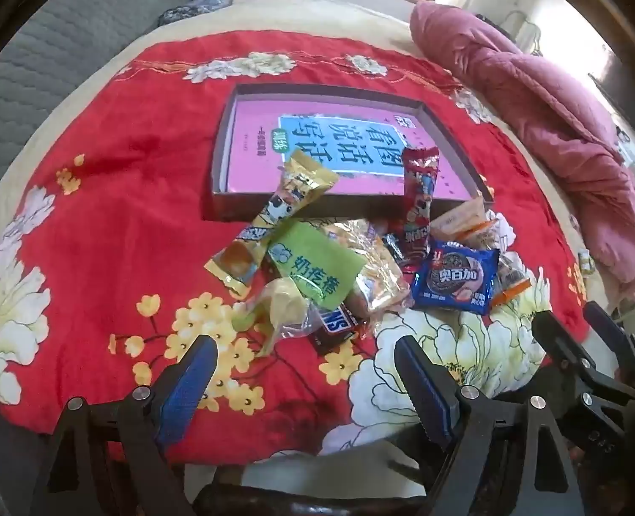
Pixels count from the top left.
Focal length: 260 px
How far away from the viewer does the spot at pixel (187, 89) sit?
31.6 centimetres

camera to the spot at pixel (174, 289) distance pls
17.2 centimetres

what's the real distance the spot at pixel (187, 89) to the spot at pixel (390, 330)
43.7 centimetres

For the log: distance between the spot at pixel (420, 364) and the spot at pixel (174, 289)?
16.9 centimetres

